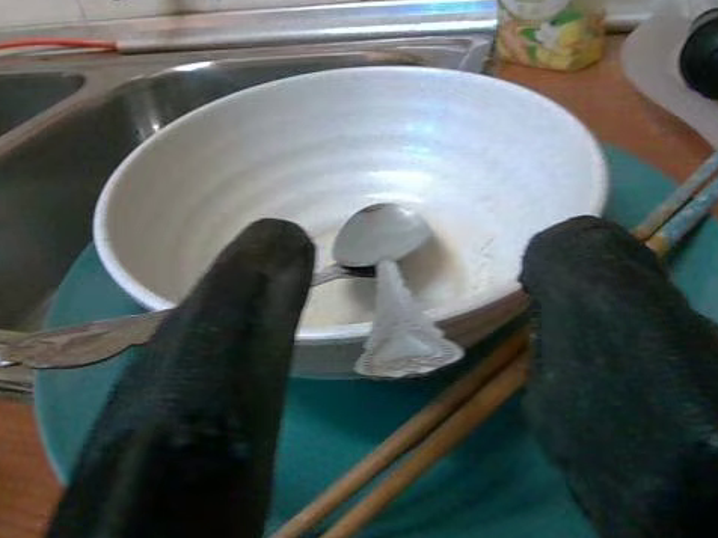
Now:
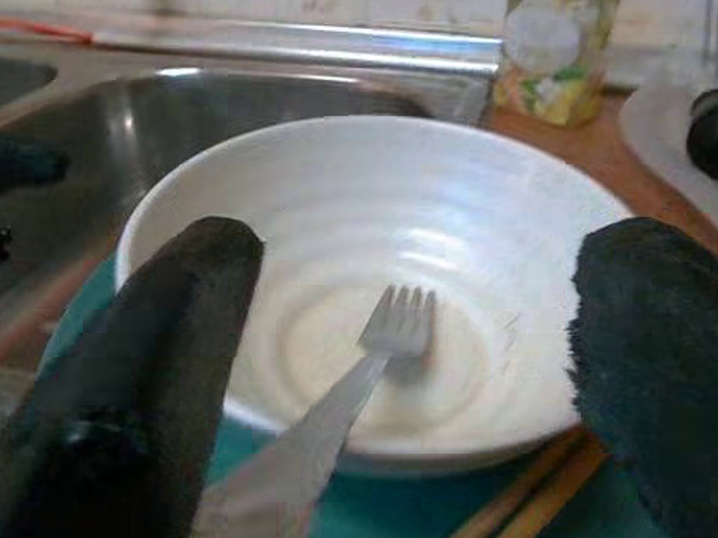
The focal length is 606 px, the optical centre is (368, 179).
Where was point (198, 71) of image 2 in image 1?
[213, 63]
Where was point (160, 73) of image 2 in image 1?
[179, 69]
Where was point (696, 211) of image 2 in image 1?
[697, 134]
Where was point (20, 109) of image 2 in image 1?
[53, 116]
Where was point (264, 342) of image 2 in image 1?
hidden
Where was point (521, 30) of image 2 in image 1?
out of view
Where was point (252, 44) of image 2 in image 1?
[263, 31]
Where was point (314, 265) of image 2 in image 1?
[303, 215]
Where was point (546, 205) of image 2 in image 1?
[512, 130]
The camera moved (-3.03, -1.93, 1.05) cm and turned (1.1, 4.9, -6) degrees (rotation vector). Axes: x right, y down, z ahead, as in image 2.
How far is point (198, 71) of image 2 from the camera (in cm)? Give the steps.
In image 1: (213, 63)
Lens distortion: small
Corrected for the turn = (213, 63) rotated by (-1.1, -4.9, 6) degrees = (170, 54)
Disparity in x = 170 - 198 = -28 px
Pixels from centre = 170 - 368 = -198 px
Depth = (focal length * move right - pixels from centre * move ahead) / disparity = (606 * (-3.03) - (-198) * 1.05) / (-28) = (-1836.18 - (-207.9)) / (-28) = -1628.28 / (-28) = 58.2 cm
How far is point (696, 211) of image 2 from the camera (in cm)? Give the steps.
In image 1: (697, 134)
Lens distortion: small
Corrected for the turn = (697, 134) rotated by (-1.1, -4.9, 6) degrees = (635, 178)
Disparity in x = 635 - 696 = -61 px
Pixels from centre = 635 - 368 = 267 px
Depth = (focal length * move right - pixels from centre * move ahead) / disparity = (606 * (-3.03) - 267 * 1.05) / (-61) = (-1836.18 - 280.35) / (-61) = -2116.53 / (-61) = 34.7 cm
